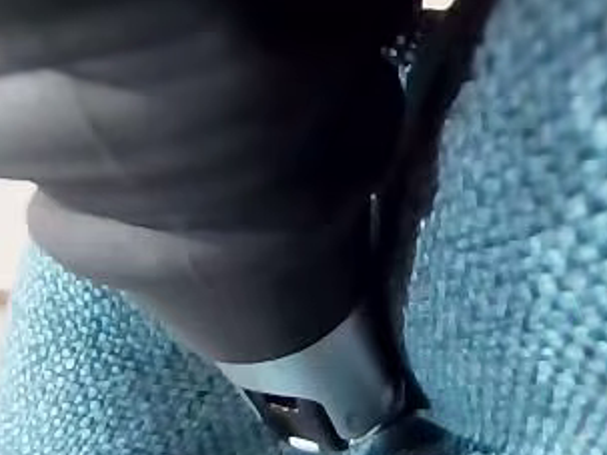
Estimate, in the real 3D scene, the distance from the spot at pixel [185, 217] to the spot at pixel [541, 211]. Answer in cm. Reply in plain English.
Measured in 3D, the distance from the spot at pixel [185, 217] to the spot at pixel [541, 211] is 3.7 cm.
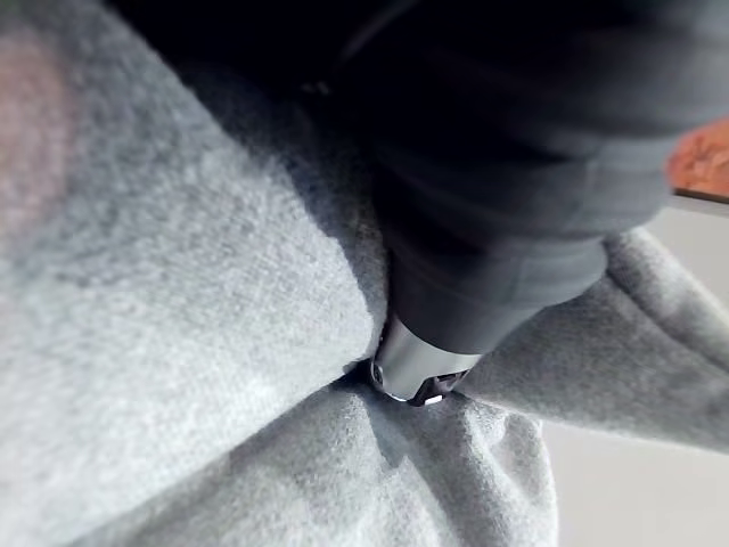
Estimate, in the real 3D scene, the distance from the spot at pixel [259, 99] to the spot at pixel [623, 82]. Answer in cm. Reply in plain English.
Measured in 3D, the distance from the spot at pixel [259, 99] to the spot at pixel [623, 82] is 5.2 cm.
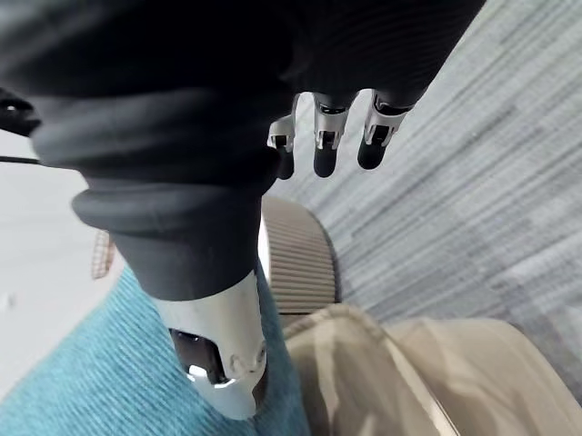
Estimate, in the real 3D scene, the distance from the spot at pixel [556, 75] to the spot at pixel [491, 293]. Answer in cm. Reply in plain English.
Measured in 3D, the distance from the spot at pixel [556, 75] to the spot at pixel [491, 293] is 41.4 cm.
